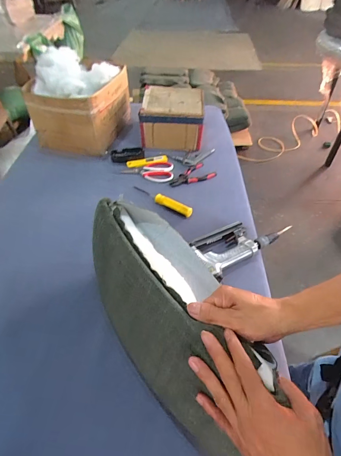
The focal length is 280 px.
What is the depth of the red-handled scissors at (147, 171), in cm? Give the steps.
Edge pixels: (120, 172), (172, 170)
Physical size across the line of sight ~ 16.8 cm
Apparent size = sqrt((172 - 120)**2 + (172 - 170)**2) = 52 px
Distance from the camera = focal length * physical size / apparent size = 280 * 16.8 / 52 = 90.5 cm
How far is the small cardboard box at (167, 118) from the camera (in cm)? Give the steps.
Edge pixels: (138, 117), (204, 117)
Physical size across the line of sight ~ 23.7 cm
Apparent size = 204 - 138 = 66 px
Distance from the camera = focal length * physical size / apparent size = 280 * 23.7 / 66 = 100.5 cm
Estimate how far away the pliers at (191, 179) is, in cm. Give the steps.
Edge pixels: (169, 184), (216, 173)
Physical size across the line of sight ~ 15.2 cm
Apparent size = sqrt((216 - 169)**2 + (184 - 173)**2) = 48 px
Distance from the camera = focal length * physical size / apparent size = 280 * 15.2 / 48 = 88.7 cm
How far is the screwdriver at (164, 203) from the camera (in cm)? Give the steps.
Edge pixels: (133, 187), (192, 214)
Physical size across the line of sight ~ 18.3 cm
Apparent size = sqrt((192 - 133)**2 + (214 - 187)**2) = 65 px
Distance from the camera = focal length * physical size / apparent size = 280 * 18.3 / 65 = 78.8 cm
